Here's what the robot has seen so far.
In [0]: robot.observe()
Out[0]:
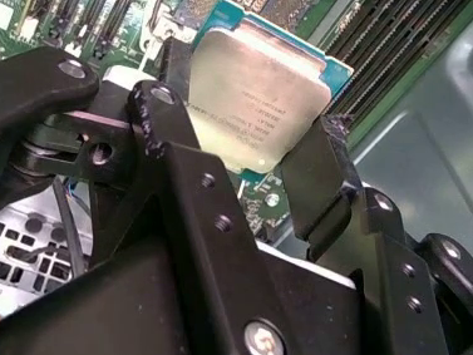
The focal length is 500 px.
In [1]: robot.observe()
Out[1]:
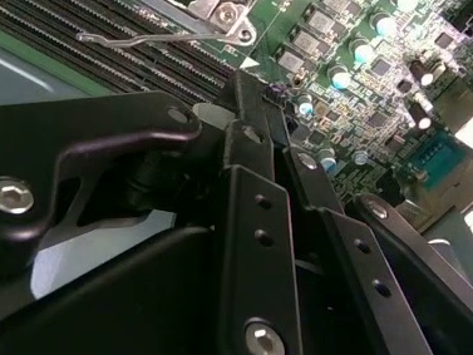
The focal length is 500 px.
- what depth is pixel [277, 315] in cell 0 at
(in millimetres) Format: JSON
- {"value_mm": 68}
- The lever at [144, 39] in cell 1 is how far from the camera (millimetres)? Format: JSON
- {"value_mm": 208}
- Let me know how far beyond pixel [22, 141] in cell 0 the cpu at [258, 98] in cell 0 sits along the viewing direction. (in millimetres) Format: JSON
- {"value_mm": 50}
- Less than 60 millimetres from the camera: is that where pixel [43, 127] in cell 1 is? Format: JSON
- {"value": false}
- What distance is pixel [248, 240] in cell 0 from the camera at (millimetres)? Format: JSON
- {"value_mm": 79}
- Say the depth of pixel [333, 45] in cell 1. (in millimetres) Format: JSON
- {"value_mm": 212}
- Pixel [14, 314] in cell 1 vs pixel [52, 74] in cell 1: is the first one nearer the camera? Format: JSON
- {"value": true}
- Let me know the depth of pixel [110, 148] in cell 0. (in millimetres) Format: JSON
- {"value_mm": 105}
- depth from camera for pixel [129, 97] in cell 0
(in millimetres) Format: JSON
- {"value_mm": 111}
